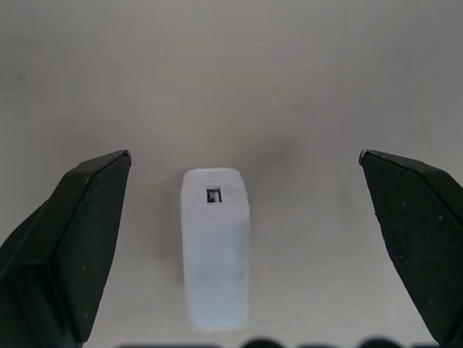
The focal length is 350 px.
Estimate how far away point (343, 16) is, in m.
0.112
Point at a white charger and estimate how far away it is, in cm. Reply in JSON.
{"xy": [214, 245], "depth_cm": 10.7}
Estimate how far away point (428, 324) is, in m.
0.073
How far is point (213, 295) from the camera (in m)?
0.113
